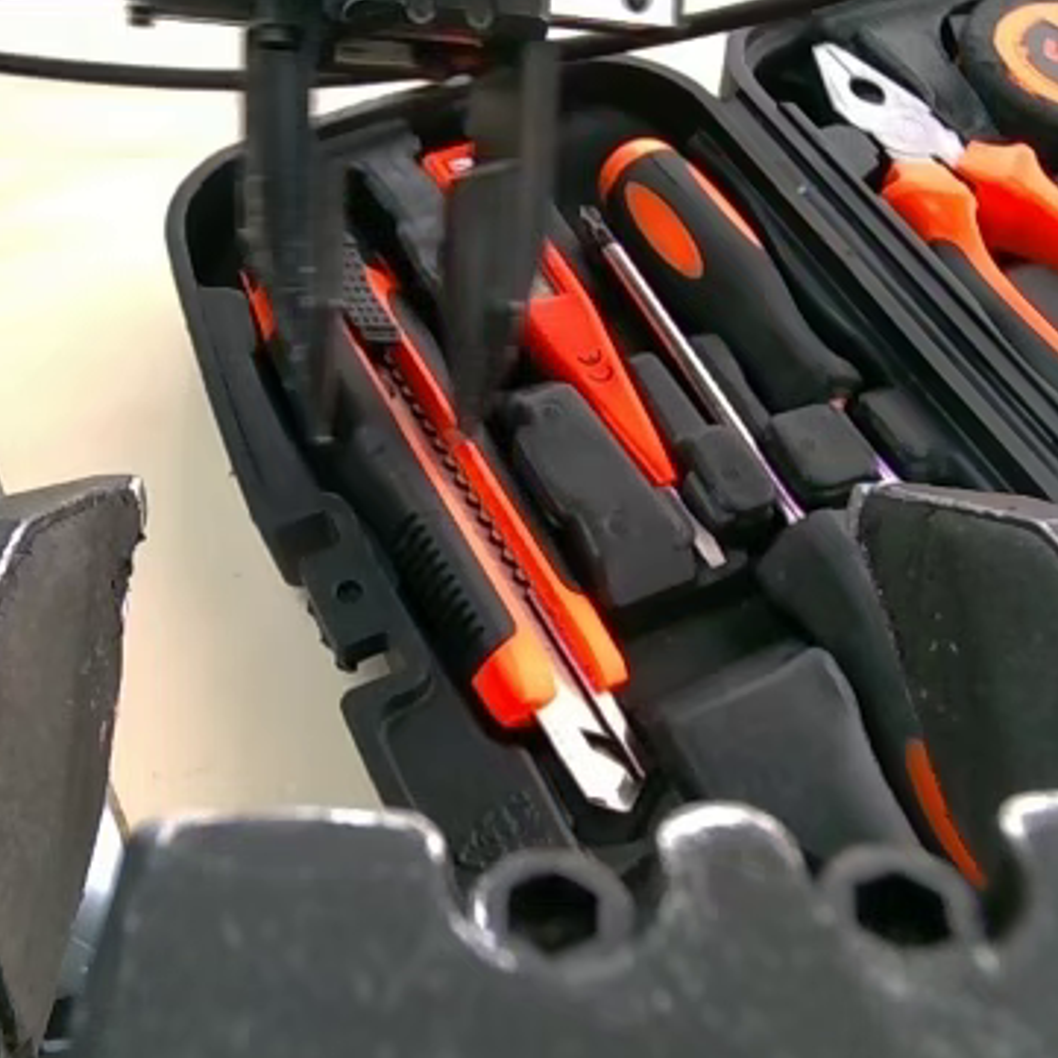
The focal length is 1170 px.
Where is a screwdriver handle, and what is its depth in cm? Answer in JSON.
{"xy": [713, 274], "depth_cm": 25.6}
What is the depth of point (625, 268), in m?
0.261
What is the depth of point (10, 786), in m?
0.069
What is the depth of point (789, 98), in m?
0.302
